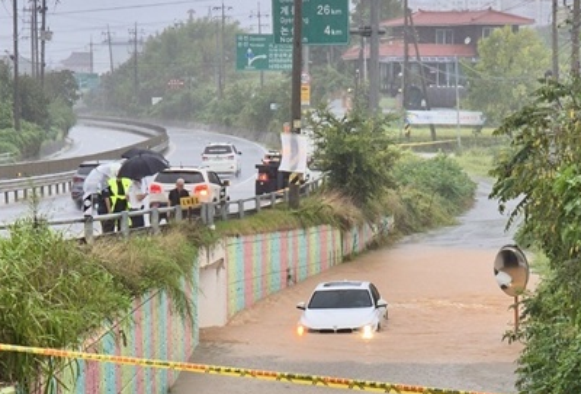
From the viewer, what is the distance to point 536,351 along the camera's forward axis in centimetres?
2103

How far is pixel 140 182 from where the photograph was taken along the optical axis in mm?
35388

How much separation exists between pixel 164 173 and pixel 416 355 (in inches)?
432

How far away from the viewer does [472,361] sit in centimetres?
3073

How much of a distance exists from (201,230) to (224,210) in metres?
4.48

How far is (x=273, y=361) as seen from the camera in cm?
2946

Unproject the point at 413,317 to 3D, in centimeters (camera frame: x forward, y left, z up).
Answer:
(3870, -316, -310)

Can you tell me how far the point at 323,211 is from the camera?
153 ft

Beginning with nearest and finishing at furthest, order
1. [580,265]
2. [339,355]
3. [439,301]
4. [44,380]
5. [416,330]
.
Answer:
[44,380] → [580,265] → [339,355] → [416,330] → [439,301]

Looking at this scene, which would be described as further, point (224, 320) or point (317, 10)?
point (317, 10)

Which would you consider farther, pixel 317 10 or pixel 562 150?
pixel 317 10

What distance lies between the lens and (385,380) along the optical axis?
89.2 feet

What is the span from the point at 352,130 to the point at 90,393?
3497 cm

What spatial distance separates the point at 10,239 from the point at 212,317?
635 inches

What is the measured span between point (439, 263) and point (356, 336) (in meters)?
20.1

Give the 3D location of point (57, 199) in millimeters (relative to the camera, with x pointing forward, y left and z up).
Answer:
(53255, 8214, -103)

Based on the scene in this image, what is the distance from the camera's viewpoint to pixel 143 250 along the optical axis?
23.8 metres

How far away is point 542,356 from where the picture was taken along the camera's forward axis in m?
20.3

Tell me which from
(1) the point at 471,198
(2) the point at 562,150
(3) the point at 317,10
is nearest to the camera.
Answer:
(2) the point at 562,150

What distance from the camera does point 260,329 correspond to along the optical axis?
34.7 meters

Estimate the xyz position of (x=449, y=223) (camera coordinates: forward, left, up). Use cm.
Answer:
(6743, -713, -117)

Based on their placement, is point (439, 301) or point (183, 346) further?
point (439, 301)

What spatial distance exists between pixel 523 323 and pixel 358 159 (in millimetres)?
22479
